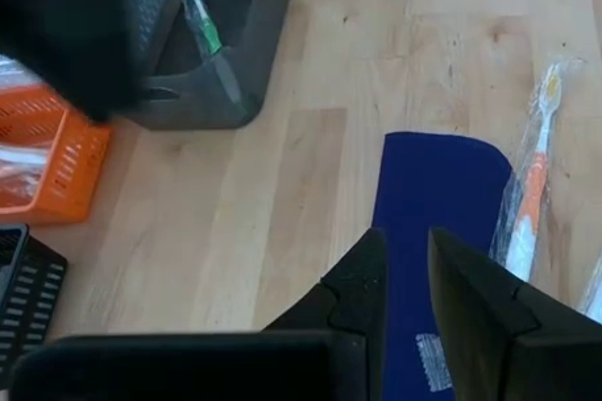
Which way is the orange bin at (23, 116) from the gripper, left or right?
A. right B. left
B
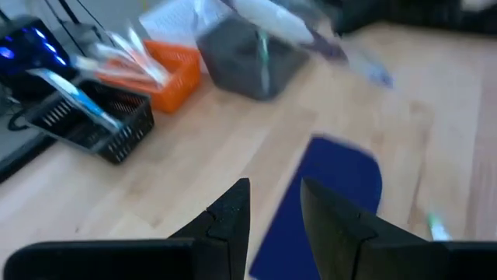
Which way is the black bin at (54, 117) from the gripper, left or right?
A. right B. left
B
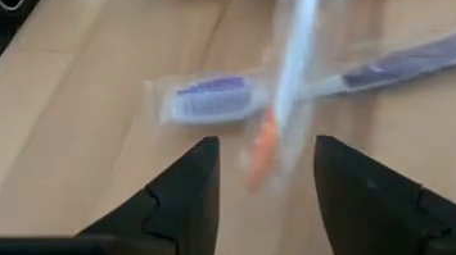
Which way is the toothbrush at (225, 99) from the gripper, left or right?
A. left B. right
A
